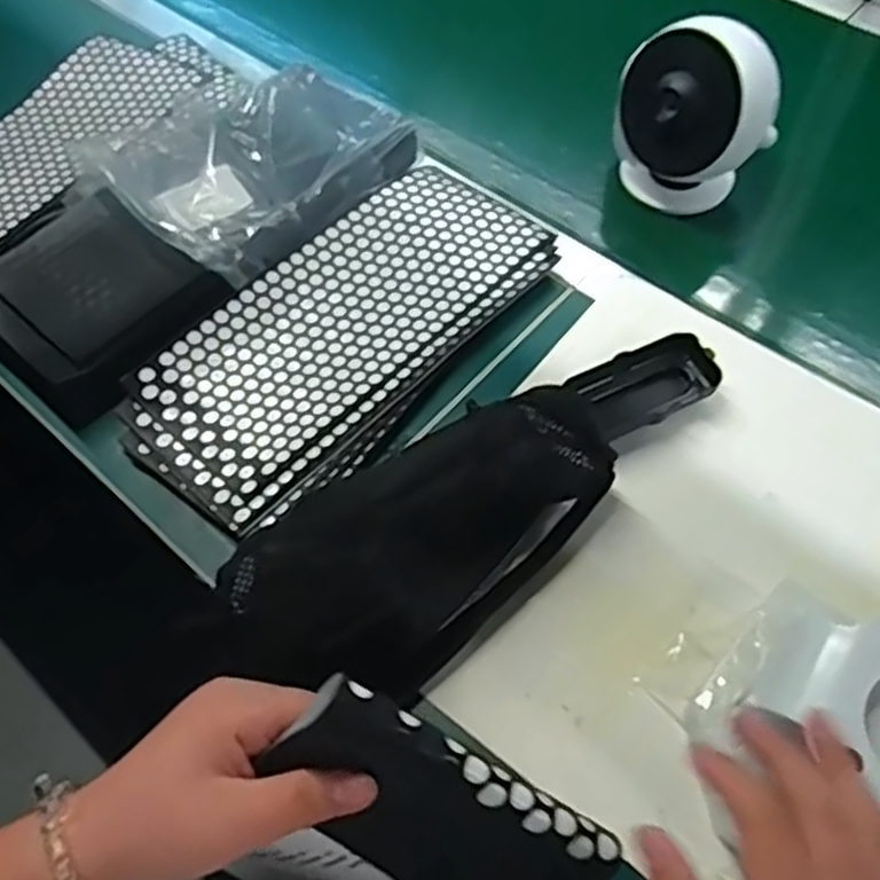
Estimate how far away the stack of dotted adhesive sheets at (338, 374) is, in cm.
60.7
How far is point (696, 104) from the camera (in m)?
0.617
